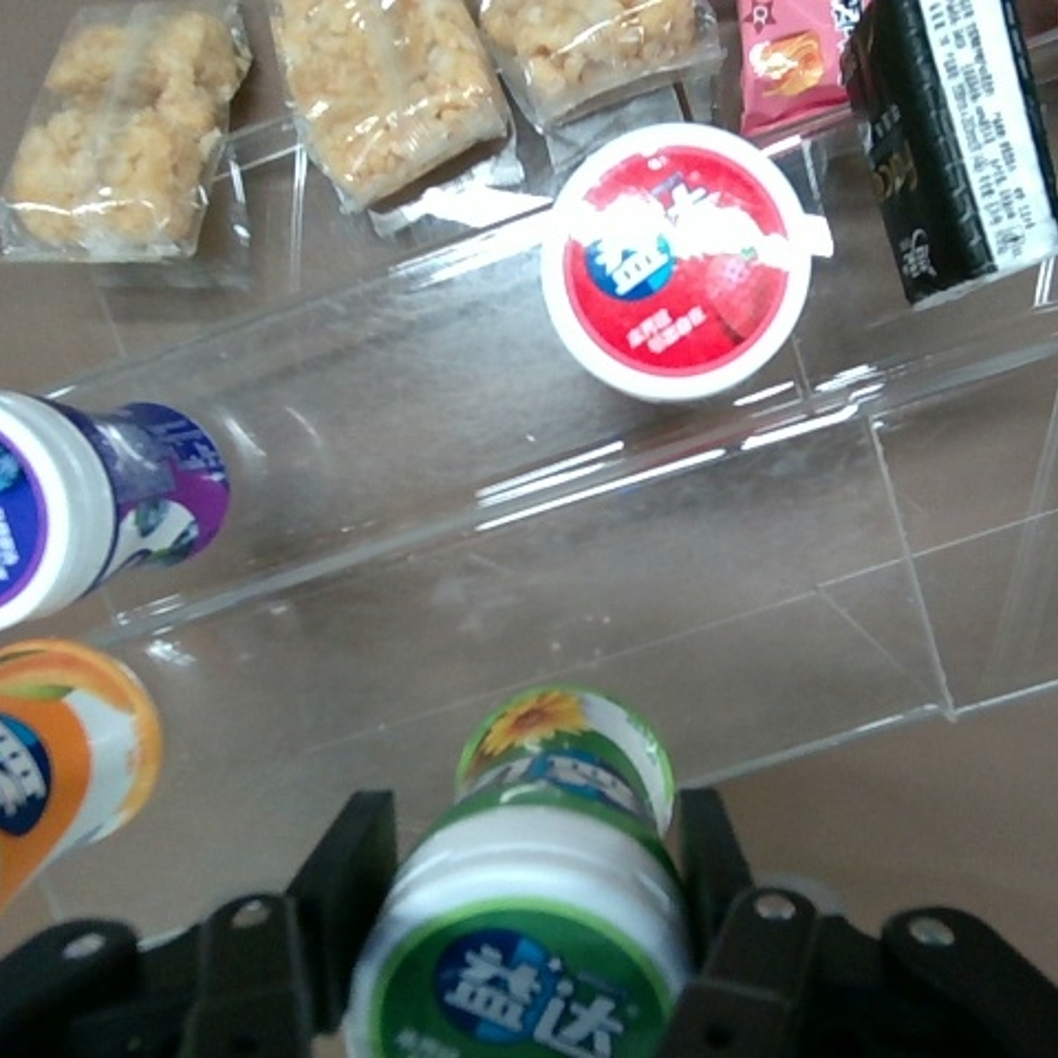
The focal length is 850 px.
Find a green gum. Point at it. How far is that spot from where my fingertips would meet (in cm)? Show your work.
Where the fingertips would meet: at (542, 822), depth ≈ 15.5 cm
Green gum: at (527, 926), depth ≈ 11.5 cm
Ahead = object depth - fingertip depth = 11.5 - 15.5 = -4.0 cm
Right of the fingertips ≈ 0.0 cm
Down from the fingertips ≈ 0.1 cm
Total distance = √(ahead² + right² + down²) = √((-4.0)² + 0.0² + 0.1²) = 4.0 cm
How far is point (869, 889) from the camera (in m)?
0.361
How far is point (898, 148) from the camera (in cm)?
20.8
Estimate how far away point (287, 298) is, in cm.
34.4
